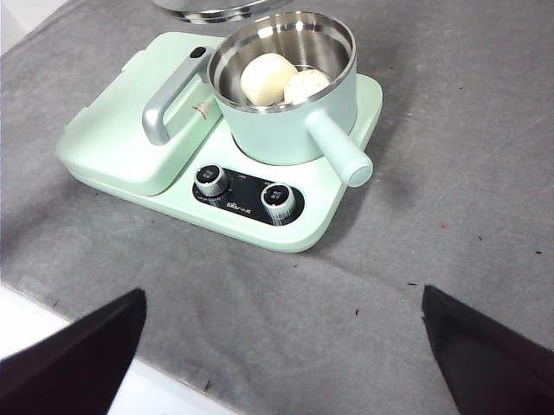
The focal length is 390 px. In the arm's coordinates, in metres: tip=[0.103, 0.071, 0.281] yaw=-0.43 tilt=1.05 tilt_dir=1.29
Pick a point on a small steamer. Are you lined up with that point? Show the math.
Small steamer: at (286, 130)
Where the gripper would land if lowered straight down: below the picture
Gap right in the picture ~ -0.036 m
Gap up in the picture ~ 0.246 m
Picture right, in the arm's axes = (cos(yaw), sin(yaw)) = (cos(-0.43), sin(-0.43)) = (0.909, -0.417)
Picture up, in the arm's axes = (-sin(yaw), cos(yaw)) = (0.417, 0.909)
Move = gap right * picture right + gap up * picture up = -0.036 * (0.909, -0.417) + 0.246 * (0.417, 0.909) = (0.070, 0.239) m
Goal = tip + move = (0.103, 0.071) + (0.070, 0.239) = (0.173, 0.310) m
Distance to move = sqrt(0.070**2 + 0.239**2) = 0.249 m
Lined up (within 0.02 m)? 0.249 >= 0.02, so no
